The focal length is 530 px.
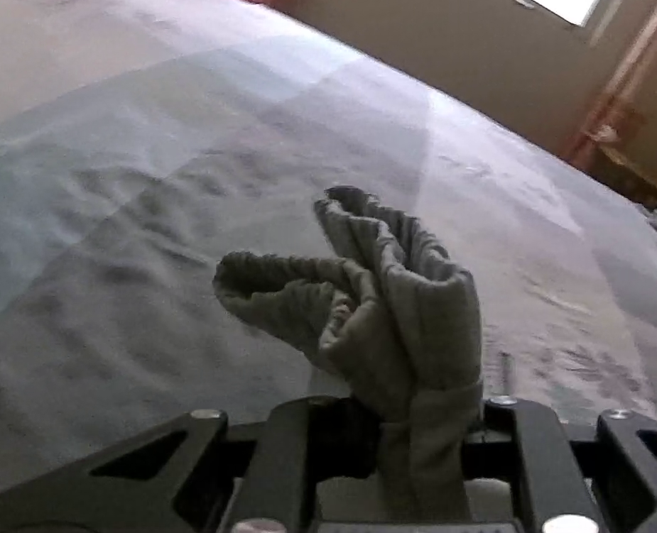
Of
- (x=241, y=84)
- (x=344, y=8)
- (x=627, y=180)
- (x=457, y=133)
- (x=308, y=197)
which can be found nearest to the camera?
(x=308, y=197)

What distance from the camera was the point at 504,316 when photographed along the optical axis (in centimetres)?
54.8

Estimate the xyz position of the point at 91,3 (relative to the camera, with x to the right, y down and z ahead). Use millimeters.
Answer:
(-473, -489, 846)

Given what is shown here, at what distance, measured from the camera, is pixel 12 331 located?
28.3cm

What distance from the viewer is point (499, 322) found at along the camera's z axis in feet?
1.75

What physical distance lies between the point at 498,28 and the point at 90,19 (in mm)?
2179

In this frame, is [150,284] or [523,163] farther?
[523,163]

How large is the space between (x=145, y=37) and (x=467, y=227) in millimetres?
611

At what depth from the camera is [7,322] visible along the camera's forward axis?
28.5 centimetres

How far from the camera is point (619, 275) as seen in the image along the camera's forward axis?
833mm

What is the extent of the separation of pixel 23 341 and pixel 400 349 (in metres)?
0.27

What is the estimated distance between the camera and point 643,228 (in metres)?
1.36

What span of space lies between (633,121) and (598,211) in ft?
4.89

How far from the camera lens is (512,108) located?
2495 mm

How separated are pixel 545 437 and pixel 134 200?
1.370ft

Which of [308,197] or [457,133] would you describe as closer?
[308,197]

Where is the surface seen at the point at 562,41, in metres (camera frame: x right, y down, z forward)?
(1.163, -1.159, 2.313)

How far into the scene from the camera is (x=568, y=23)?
89.86 inches

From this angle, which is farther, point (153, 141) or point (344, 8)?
point (344, 8)

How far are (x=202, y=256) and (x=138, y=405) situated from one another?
0.16 metres

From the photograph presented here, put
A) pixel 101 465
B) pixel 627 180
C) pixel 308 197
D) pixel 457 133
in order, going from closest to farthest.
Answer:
pixel 101 465, pixel 308 197, pixel 457 133, pixel 627 180

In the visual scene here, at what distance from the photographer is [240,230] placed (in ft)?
1.54

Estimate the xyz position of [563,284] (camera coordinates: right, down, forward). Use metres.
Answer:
(0.329, 0.027, 0.689)
